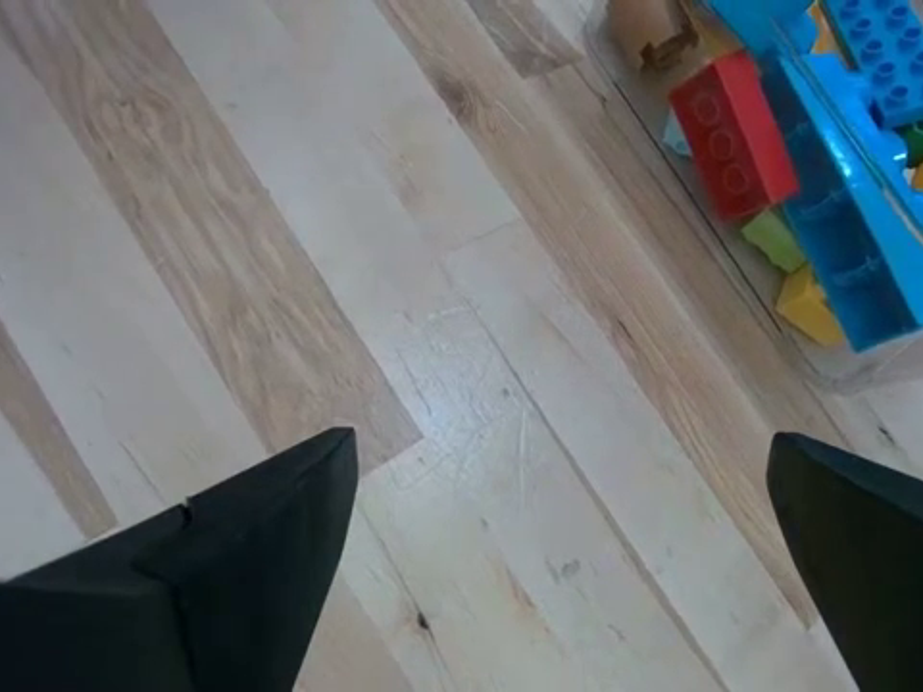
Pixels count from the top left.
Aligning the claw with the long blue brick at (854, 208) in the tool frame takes 131mm to the right and 20mm up.
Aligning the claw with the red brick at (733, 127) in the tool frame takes 84mm to the right and 50mm up.
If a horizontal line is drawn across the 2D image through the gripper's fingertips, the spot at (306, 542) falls below it.
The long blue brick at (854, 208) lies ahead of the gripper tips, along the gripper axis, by 162mm.
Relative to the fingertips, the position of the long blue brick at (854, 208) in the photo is higher.
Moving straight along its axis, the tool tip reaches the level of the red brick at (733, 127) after 182mm.
